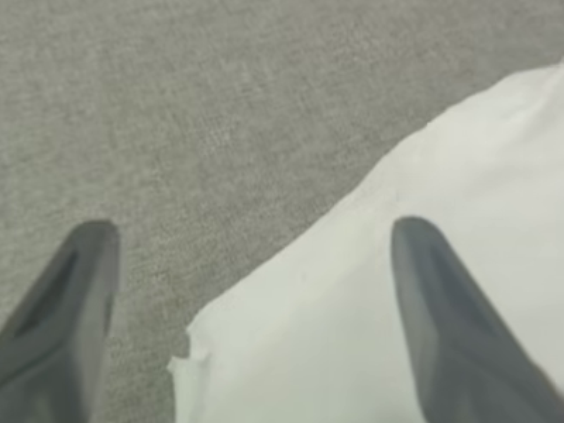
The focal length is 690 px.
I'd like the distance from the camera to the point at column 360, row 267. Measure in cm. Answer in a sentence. The point at column 360, row 267 lies at roughly 16.9cm from the camera.
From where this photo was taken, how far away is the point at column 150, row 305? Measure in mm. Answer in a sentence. In this image, the depth of the point at column 150, row 305 is roughly 172mm.
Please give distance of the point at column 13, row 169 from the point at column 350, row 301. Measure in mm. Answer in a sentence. distance from the point at column 13, row 169 to the point at column 350, row 301 is roughly 99mm
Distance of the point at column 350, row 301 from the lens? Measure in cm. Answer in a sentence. The depth of the point at column 350, row 301 is 16.5cm.
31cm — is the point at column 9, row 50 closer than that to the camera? Yes
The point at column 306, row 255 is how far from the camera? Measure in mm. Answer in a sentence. In camera coordinates, the point at column 306, row 255 has a depth of 172mm.
